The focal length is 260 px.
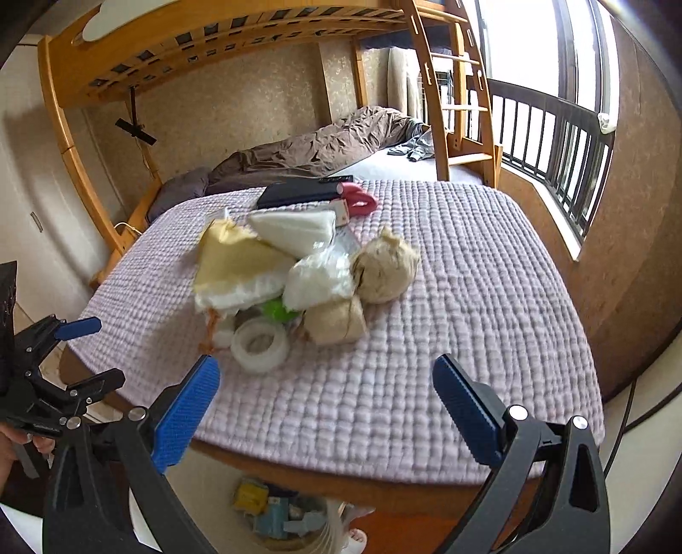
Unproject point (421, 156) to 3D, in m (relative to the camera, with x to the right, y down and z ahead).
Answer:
(0.587, -0.846, 1.462)

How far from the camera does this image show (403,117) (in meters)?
1.653

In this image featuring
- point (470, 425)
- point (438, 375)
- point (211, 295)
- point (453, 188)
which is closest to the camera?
point (470, 425)

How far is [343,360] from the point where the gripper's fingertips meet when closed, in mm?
70

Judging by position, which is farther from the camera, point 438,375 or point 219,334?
point 219,334

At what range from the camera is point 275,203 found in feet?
1.242

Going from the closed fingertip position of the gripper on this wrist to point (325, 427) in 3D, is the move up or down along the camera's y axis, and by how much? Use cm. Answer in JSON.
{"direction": "down", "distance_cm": 5.8}

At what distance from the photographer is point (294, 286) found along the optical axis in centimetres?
19.0

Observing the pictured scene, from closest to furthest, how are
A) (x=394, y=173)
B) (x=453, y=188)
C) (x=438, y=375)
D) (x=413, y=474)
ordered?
1. (x=438, y=375)
2. (x=413, y=474)
3. (x=453, y=188)
4. (x=394, y=173)

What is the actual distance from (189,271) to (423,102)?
2.759m

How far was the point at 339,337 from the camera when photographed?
0.192m

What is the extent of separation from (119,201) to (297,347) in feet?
8.458

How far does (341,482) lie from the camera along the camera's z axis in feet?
0.455

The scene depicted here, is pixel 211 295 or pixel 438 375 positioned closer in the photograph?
pixel 438 375

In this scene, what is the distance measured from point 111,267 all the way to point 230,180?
90.1cm

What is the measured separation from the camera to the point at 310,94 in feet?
6.511

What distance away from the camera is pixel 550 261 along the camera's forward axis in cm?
22.7

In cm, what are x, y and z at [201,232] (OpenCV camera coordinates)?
(-20.3, -8.9, 37.6)

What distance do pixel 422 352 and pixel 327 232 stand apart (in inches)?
4.71

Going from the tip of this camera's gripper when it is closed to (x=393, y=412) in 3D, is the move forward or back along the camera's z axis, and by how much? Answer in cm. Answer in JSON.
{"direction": "forward", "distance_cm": 3.2}

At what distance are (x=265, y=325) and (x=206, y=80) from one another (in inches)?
95.22

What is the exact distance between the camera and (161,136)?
164.2 cm

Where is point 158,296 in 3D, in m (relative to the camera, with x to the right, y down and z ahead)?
(-0.218, 0.011, 0.284)

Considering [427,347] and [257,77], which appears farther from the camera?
[257,77]

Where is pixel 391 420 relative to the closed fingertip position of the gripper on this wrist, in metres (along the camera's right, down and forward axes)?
(0.040, 0.052, 0.029)

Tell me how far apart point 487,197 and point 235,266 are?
372 millimetres

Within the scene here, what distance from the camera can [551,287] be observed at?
203mm
